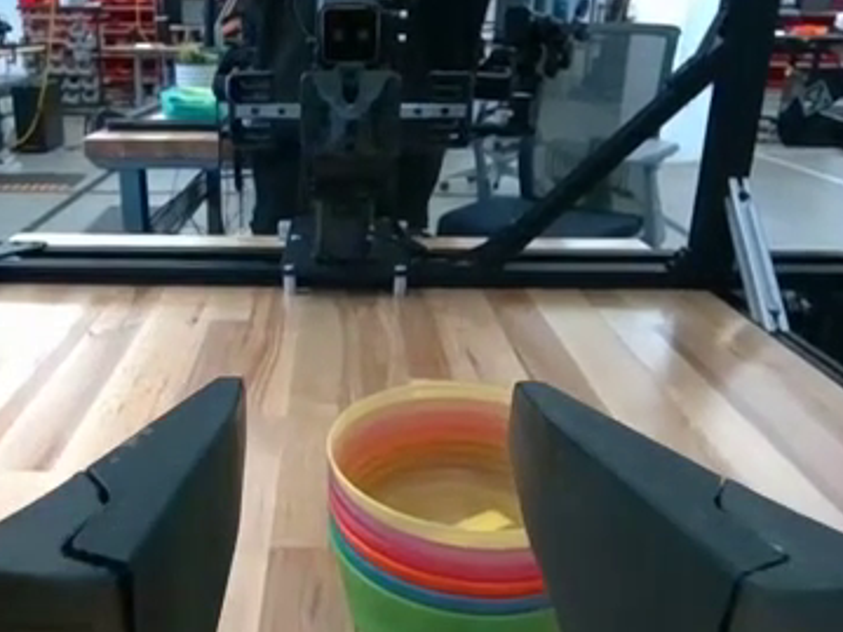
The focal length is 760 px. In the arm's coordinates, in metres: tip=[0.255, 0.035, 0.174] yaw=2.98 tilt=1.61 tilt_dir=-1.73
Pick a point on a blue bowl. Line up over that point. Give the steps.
Blue bowl: pixel (419, 595)
Where the gripper would land: below the image
Error right in the image ≈ 0.027 m
Error up in the image ≈ 0.147 m
Image right, in the arm's axes = (cos(yaw), sin(yaw)) = (cos(2.98), sin(2.98)) = (-0.987, 0.161)
Image up, in the arm's axes = (-sin(yaw), cos(yaw)) = (-0.161, -0.987)
Move = error right · image right + error up · image up = 0.027 · (-0.987, 0.161) + 0.147 · (-0.161, -0.987) = (-0.050, -0.141) m
Goal = tip + move = (0.255, 0.035) + (-0.050, -0.141) = (0.205, -0.106) m
Distance to move = √((-0.050)² + (-0.141)²) = 0.150 m
Already lined up (within 0.02 m)? 0.150 ≥ 0.02, so no
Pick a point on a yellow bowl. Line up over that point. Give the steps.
Yellow bowl: pixel (440, 499)
Where the gripper would land: below the image
Error right in the image ≈ 0.047 m
Error up in the image ≈ 0.229 m
Image right, in the arm's axes = (cos(yaw), sin(yaw)) = (cos(2.98), sin(2.98)) = (-0.987, 0.161)
Image up, in the arm's axes = (-sin(yaw), cos(yaw)) = (-0.161, -0.987)
Move = error right · image right + error up · image up = 0.047 · (-0.987, 0.161) + 0.229 · (-0.161, -0.987) = (-0.083, -0.218) m
Goal = tip + move = (0.255, 0.035) + (-0.083, -0.218) = (0.172, -0.183) m
Distance to move = √((-0.083)² + (-0.218)²) = 0.233 m
Already lined up (within 0.02 m)? 0.233 ≥ 0.02, so no
